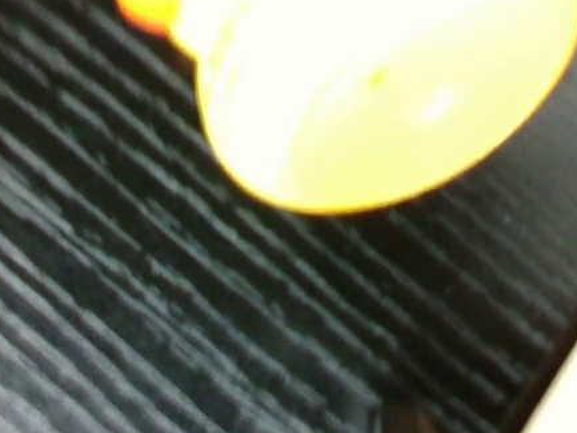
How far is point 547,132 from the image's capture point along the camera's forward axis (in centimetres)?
12.8

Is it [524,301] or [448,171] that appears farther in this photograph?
[524,301]

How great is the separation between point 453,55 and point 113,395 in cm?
7.4

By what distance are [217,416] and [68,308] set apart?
29mm

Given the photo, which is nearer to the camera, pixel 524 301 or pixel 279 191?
pixel 279 191

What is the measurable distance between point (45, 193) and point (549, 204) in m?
0.079

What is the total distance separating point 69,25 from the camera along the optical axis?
0.409 feet

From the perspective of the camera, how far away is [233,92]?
9.5cm

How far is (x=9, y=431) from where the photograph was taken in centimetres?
12.7

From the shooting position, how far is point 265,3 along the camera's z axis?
0.093 meters

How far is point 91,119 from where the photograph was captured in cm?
12.5

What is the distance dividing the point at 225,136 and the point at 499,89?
0.113 ft

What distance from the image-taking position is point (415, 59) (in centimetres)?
9.3

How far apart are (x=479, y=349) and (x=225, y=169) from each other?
0.049 meters

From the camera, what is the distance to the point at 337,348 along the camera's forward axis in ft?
0.421

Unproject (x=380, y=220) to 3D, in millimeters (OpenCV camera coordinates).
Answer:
(14, 1, 128)

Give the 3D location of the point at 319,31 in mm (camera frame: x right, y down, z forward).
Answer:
(3, -21, 91)

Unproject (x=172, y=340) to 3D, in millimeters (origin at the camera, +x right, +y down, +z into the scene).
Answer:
(-18, 20, 127)

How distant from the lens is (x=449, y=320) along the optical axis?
0.129m

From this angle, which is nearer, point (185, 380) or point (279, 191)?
point (279, 191)
